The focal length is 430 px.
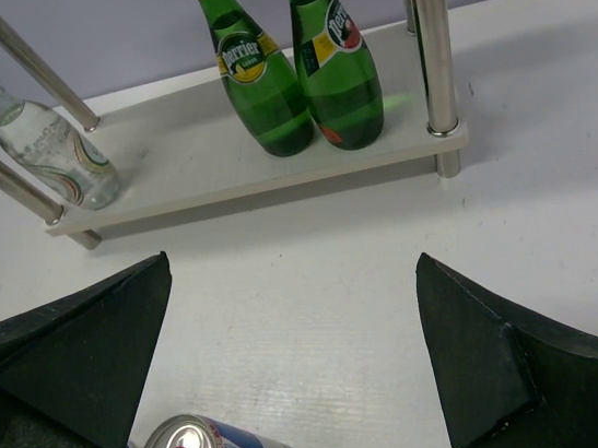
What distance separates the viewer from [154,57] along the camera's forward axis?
0.710 meters

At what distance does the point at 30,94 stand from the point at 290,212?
63.6 cm

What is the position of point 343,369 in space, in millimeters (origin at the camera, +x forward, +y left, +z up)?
(375, -39, -127)

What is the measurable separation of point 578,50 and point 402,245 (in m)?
0.308

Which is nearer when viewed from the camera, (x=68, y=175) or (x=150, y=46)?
(x=68, y=175)

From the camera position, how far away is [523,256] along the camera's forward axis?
372mm

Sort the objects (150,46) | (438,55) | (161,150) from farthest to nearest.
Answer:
1. (150,46)
2. (161,150)
3. (438,55)

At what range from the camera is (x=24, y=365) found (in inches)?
2.99

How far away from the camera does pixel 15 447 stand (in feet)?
0.249

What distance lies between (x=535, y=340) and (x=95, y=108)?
83.9 centimetres

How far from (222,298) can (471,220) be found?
0.868 ft

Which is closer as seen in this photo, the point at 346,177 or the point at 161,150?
the point at 346,177

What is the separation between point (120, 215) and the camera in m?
0.492

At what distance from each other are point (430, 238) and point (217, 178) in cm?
22.9

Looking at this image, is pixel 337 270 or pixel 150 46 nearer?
pixel 337 270

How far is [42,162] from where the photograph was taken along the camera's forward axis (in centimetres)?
43.5

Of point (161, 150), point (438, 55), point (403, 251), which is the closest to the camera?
point (438, 55)

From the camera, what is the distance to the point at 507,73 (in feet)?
1.596

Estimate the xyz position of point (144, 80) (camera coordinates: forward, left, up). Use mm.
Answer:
(754, 272, 254)

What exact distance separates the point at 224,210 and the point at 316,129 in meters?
0.158

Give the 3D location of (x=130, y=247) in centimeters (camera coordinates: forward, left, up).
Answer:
(54.9, 21.4, -3.0)

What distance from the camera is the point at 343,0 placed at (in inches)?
23.34

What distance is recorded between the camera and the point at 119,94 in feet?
2.514
